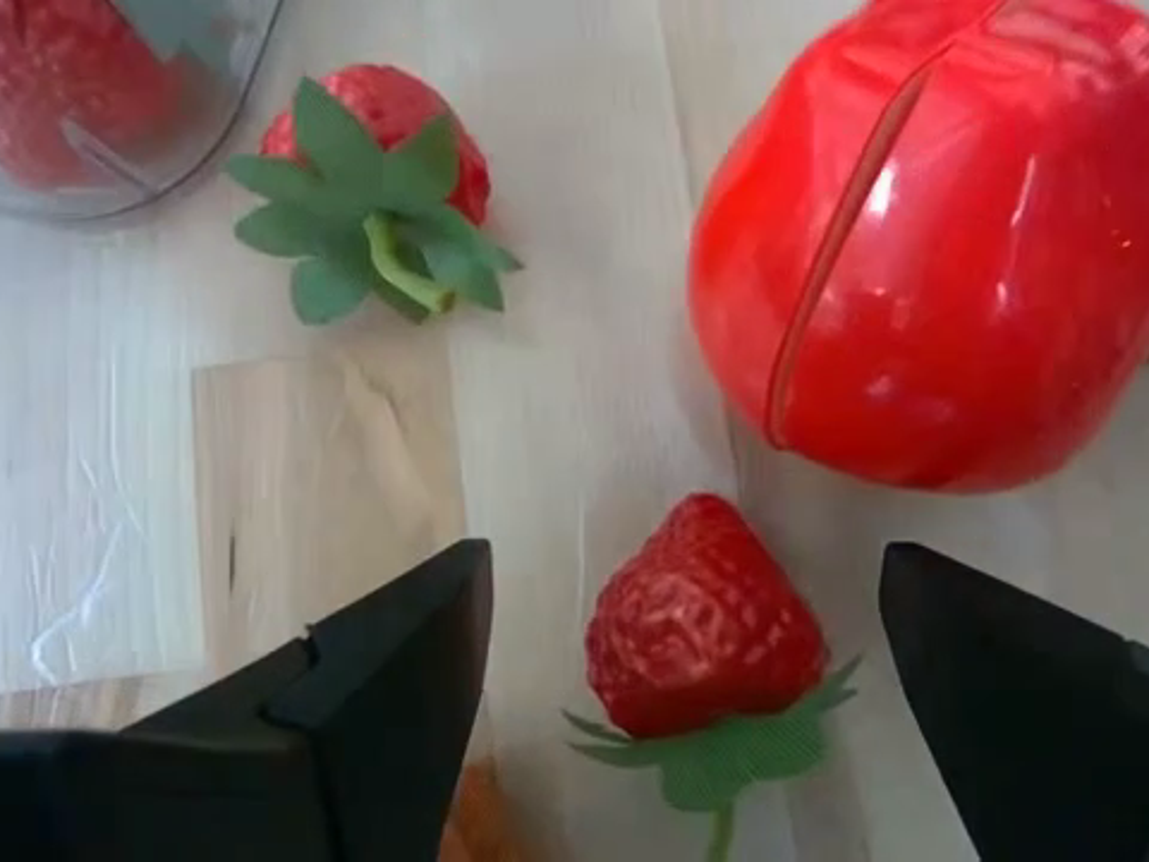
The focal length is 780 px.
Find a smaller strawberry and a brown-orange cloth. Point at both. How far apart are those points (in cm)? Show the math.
Smaller strawberry: pixel (704, 645), depth ≈ 9.7 cm
Brown-orange cloth: pixel (477, 827), depth ≈ 11.5 cm
Difference across the image ≈ 4.6 cm
Depth difference = 11.5 - 9.7 = 1.8 cm
Distance = √(difference across the image² + depth difference²) = √(4.6² + 1.8²) = 4.9 cm
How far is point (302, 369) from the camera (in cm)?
12.9
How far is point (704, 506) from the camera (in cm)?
11.2
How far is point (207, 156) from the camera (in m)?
0.13
